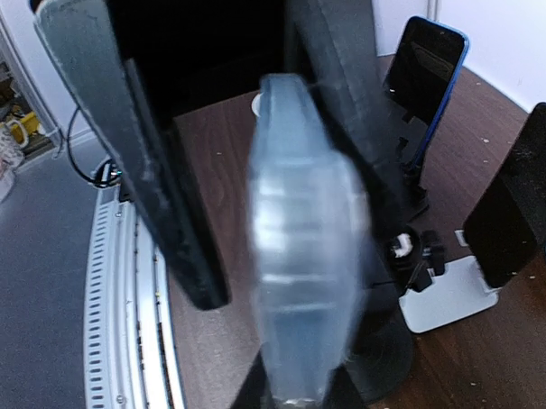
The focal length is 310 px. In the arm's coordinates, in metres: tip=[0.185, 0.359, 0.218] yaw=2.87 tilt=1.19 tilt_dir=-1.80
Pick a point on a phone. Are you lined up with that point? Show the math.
Phone: at (426, 71)
Going straight down, the gripper lands at: (321, 402)
Offset right in the image ≈ 0.121 m
Offset up in the image ≈ 0.226 m
Image right, in the arm's axes = (cos(yaw), sin(yaw)) = (cos(2.87), sin(2.87)) = (-0.963, 0.268)
Image up, in the arm's axes = (-sin(yaw), cos(yaw)) = (-0.268, -0.963)
Move = offset right × image right + offset up × image up = 0.121 × (-0.963, 0.268) + 0.226 × (-0.268, -0.963) = (-0.177, -0.185) m
New position = tip + move = (0.185, 0.359) + (-0.177, -0.185) = (0.008, 0.174) m
Length of the move = √((-0.177)² + (-0.185)²) = 0.256 m
Lined up (within 0.02 m)? 0.256 ≥ 0.02, so no
